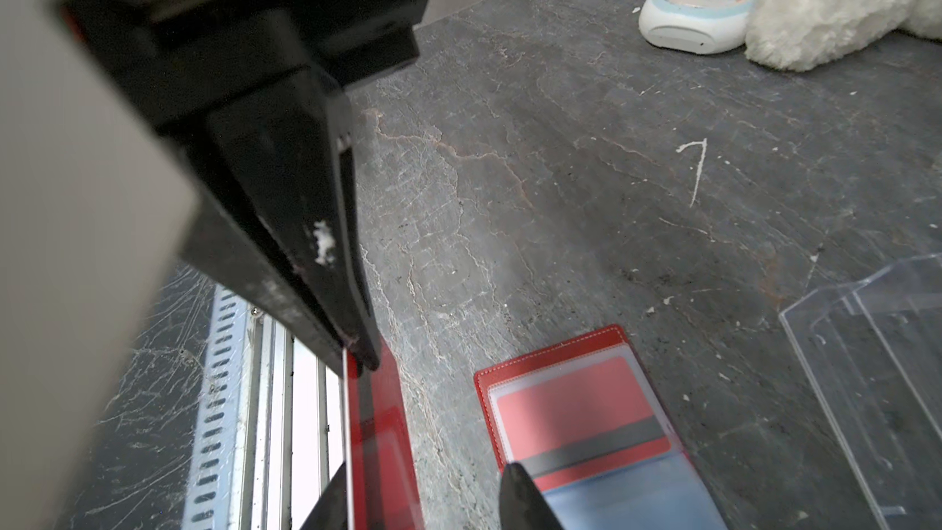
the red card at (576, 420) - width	10.0cm.
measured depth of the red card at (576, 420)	22.9cm.
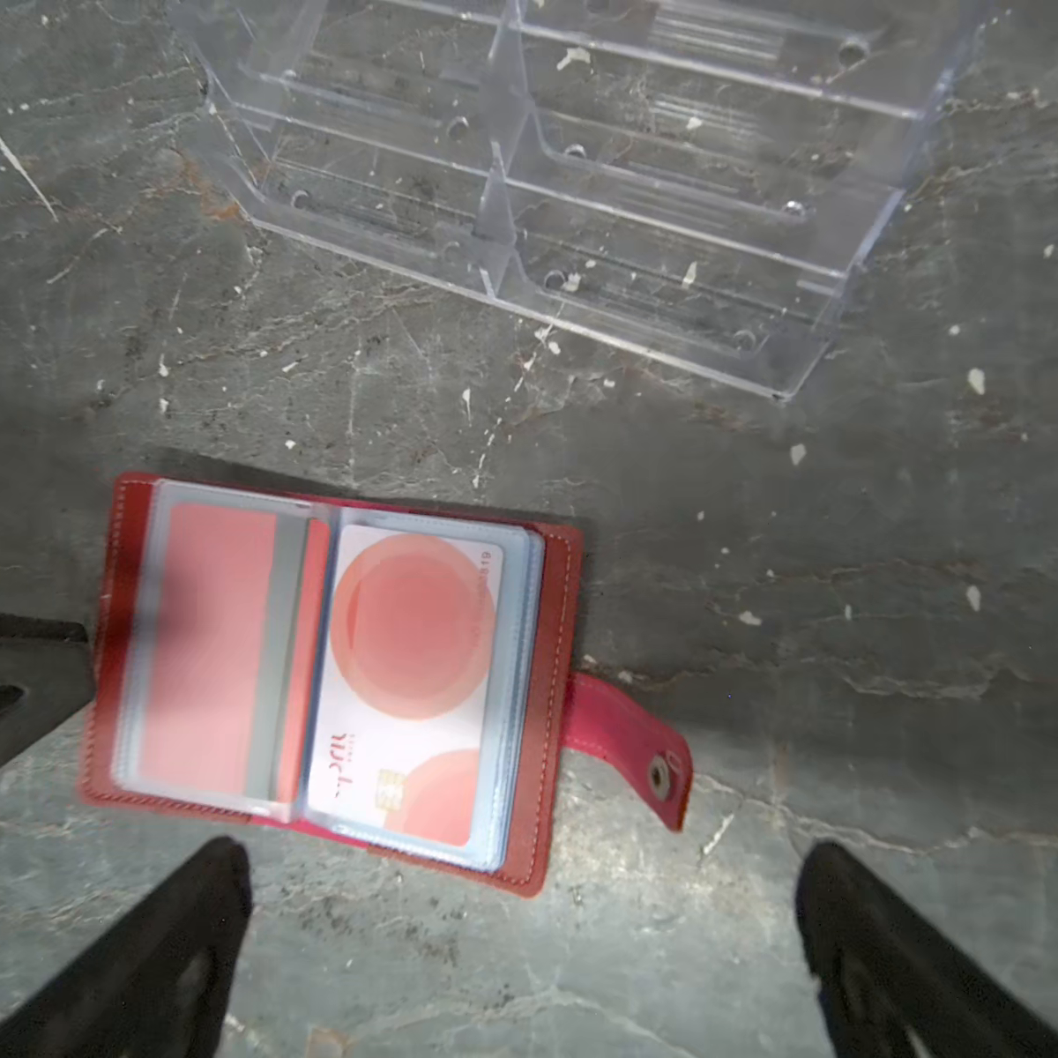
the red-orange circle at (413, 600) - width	5.4cm.
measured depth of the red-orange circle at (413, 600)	18.7cm.
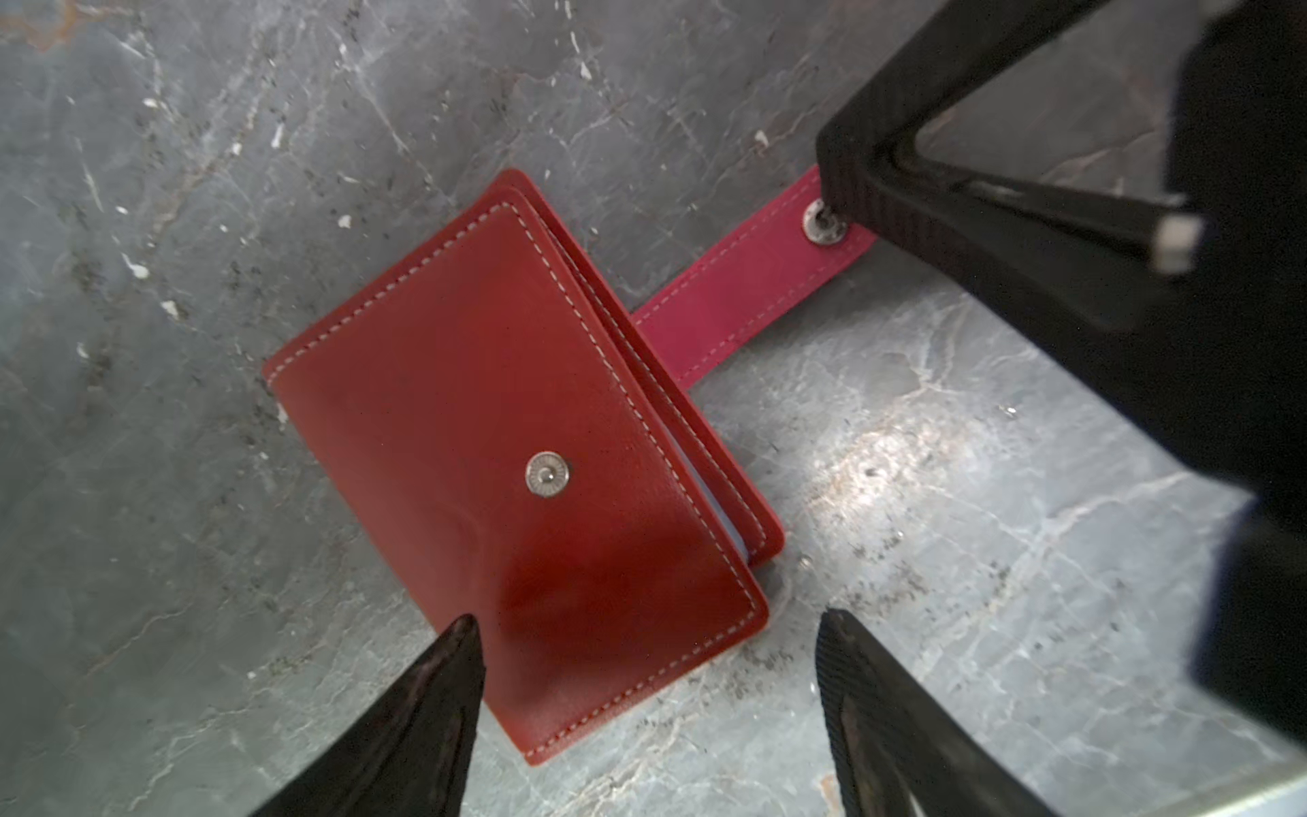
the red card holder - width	10.1cm.
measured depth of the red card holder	9.5cm.
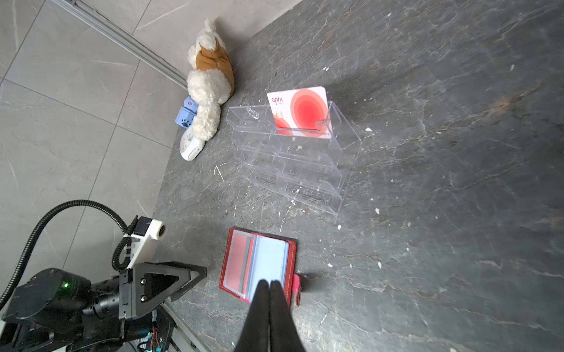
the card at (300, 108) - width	5.4cm.
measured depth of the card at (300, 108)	23.5cm.
